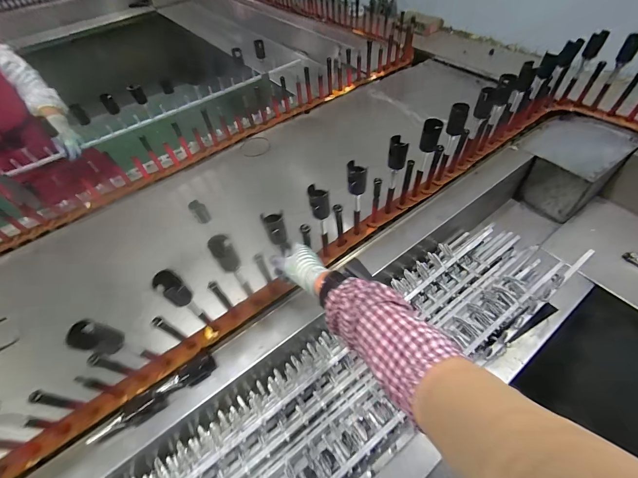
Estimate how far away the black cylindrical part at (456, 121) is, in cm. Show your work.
Edges: (461, 102), (453, 136)
Real size: about 8.6 cm
Apparent size = sqrt((461 - 453)^2 + (136 - 102)^2) = 35 px
Focal length: about 290 px
Depth = focal length * real size / apparent size = 290 * 8.6 / 35 = 71.3 cm
